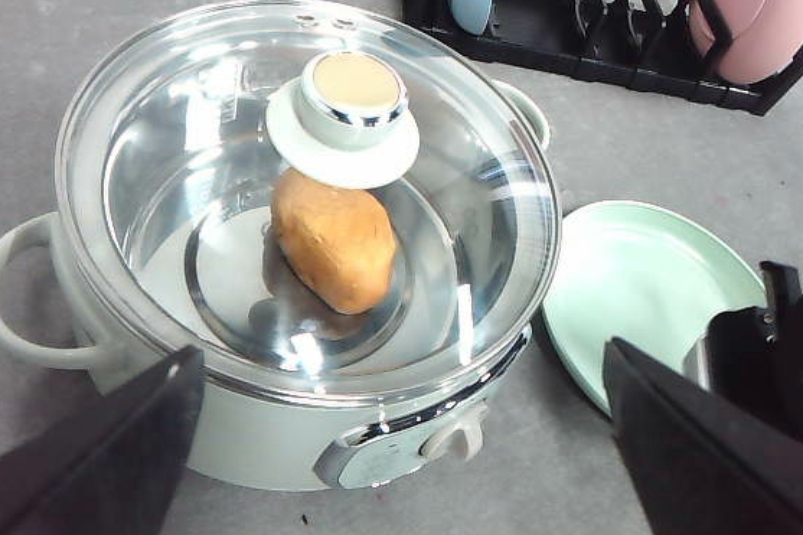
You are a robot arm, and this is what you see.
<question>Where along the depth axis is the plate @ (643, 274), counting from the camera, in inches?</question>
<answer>Approx. 21 in.</answer>
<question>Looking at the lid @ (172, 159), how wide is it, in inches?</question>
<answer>Approx. 9 in.</answer>
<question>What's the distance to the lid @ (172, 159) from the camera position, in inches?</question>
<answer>Approx. 14 in.</answer>
